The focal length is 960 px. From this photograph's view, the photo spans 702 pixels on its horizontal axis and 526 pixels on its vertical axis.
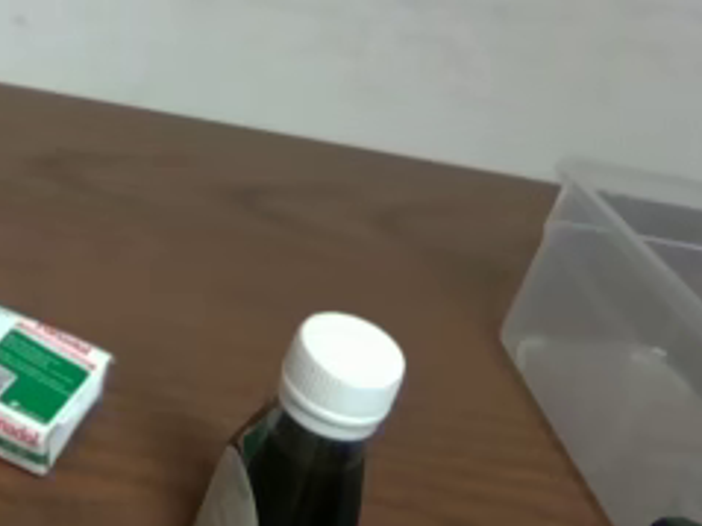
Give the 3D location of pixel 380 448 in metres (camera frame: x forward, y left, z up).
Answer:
(0.410, -0.010, -0.077)

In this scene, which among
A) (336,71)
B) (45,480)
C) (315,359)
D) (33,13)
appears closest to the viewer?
(315,359)

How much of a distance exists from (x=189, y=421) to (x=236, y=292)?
0.104 metres

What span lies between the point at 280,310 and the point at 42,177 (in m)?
0.151

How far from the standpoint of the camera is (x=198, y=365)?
0.413 metres

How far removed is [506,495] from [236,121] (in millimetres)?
324

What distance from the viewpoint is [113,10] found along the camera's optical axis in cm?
56.8

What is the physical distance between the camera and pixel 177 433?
1.220 feet

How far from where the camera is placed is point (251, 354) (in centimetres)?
43.3

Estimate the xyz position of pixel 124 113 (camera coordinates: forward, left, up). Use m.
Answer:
(0.603, 0.147, 0.097)

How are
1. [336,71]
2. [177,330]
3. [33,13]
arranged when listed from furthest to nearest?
[336,71]
[33,13]
[177,330]

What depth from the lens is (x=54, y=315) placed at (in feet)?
1.325

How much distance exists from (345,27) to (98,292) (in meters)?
0.274

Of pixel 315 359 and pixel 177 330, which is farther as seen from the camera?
pixel 177 330

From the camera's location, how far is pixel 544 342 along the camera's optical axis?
468 millimetres

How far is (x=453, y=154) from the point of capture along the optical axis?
700mm

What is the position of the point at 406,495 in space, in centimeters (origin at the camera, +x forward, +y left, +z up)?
(39.1, -2.0, -9.1)

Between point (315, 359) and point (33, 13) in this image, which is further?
point (33, 13)

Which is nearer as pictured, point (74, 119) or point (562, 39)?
point (74, 119)

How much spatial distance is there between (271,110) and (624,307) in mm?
298

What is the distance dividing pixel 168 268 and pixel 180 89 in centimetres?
18.7

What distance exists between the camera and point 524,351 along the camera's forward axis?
48.3 centimetres

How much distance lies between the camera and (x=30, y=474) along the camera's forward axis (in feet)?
1.066
